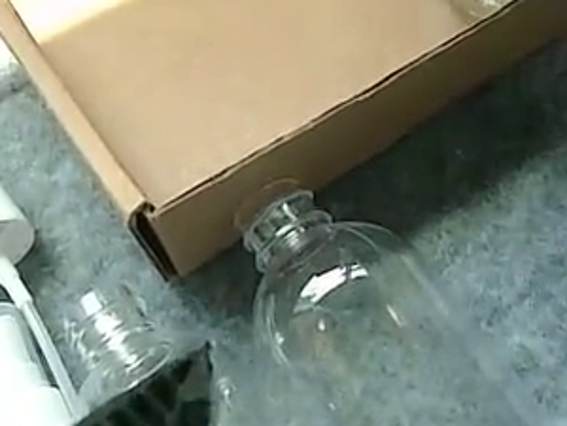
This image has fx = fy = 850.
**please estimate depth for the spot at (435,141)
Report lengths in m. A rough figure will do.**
0.22 meters

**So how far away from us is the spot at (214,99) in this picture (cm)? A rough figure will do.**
23 centimeters

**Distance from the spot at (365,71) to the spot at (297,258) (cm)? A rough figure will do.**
7 centimeters

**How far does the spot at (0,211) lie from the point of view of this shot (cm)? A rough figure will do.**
20 centimeters

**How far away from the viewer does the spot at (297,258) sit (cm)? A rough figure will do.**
19 centimeters

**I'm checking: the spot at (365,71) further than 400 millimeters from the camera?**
no

